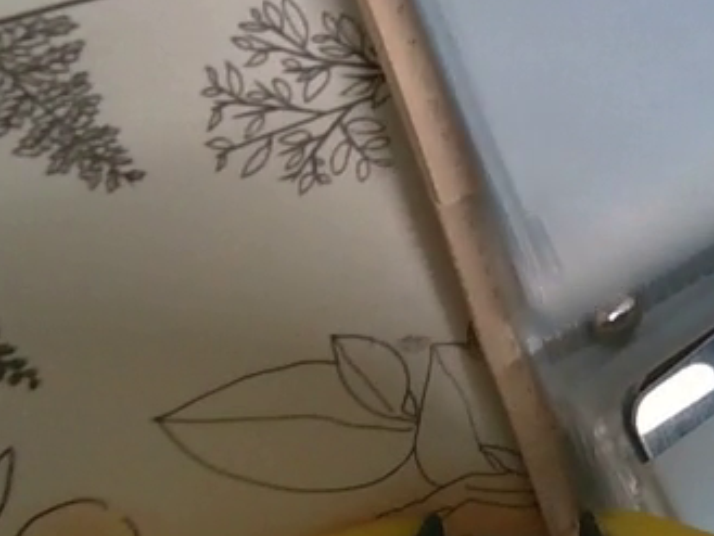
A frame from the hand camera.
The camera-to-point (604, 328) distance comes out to 9.2cm.
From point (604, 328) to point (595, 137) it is 2.2cm.
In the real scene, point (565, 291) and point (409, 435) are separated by 2.3cm, point to point.
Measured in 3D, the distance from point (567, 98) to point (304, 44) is 2.7cm.
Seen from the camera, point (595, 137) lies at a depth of 8.7cm.
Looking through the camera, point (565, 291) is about 8.9cm away.
